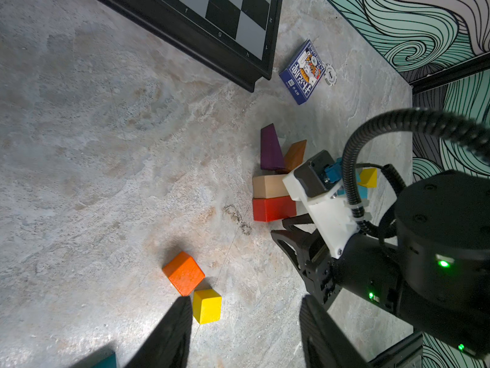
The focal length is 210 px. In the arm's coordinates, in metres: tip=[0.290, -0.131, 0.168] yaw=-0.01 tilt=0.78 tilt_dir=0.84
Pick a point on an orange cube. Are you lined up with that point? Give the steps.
Orange cube: pixel (182, 270)
Going straight down, the gripper lands at: (165, 247)
Gap right in the image ≈ 0.010 m
Gap up in the image ≈ -0.018 m
Image right, in the arm's axes = (cos(yaw), sin(yaw)) = (cos(-0.01), sin(-0.01)) = (1.000, -0.010)
Image up, in the arm's axes = (-sin(yaw), cos(yaw)) = (0.010, 1.000)
Move = gap right * image right + gap up * image up = 0.010 * (1.000, -0.010) + (-0.018) * (0.010, 1.000) = (0.010, -0.018) m
New position = tip + move = (0.290, -0.131) + (0.010, -0.018) = (0.300, -0.149) m
Length of the move = sqrt(0.010^2 + (-0.018)^2) = 0.021 m
Lined up (within 0.02 m)? 0.021 >= 0.02, so no
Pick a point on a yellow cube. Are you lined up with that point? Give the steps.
Yellow cube: pixel (206, 298)
Going straight down, the gripper lands at: (165, 247)
Gap right in the image ≈ 0.041 m
Gap up in the image ≈ -0.053 m
Image right, in the arm's axes = (cos(yaw), sin(yaw)) = (cos(-0.01), sin(-0.01)) = (1.000, -0.010)
Image up, in the arm's axes = (-sin(yaw), cos(yaw)) = (0.010, 1.000)
Move = gap right * image right + gap up * image up = 0.041 * (1.000, -0.010) + (-0.053) * (0.010, 1.000) = (0.040, -0.053) m
New position = tip + move = (0.290, -0.131) + (0.040, -0.053) = (0.330, -0.184) m
Length of the move = sqrt(0.040^2 + (-0.053)^2) = 0.066 m
Lined up (within 0.02 m)? 0.066 >= 0.02, so no
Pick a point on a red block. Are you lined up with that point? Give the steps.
Red block: pixel (269, 208)
Going straight down, the gripper lands at: (165, 247)
Gap right in the image ≈ 0.134 m
Gap up in the image ≈ 0.039 m
Image right, in the arm's axes = (cos(yaw), sin(yaw)) = (cos(-0.01), sin(-0.01)) = (1.000, -0.010)
Image up, in the arm's axes = (-sin(yaw), cos(yaw)) = (0.010, 1.000)
Move = gap right * image right + gap up * image up = 0.134 * (1.000, -0.010) + 0.039 * (0.010, 1.000) = (0.134, 0.038) m
New position = tip + move = (0.290, -0.131) + (0.134, 0.038) = (0.424, -0.093) m
Length of the move = sqrt(0.134^2 + 0.038^2) = 0.139 m
Lined up (within 0.02 m)? 0.139 >= 0.02, so no
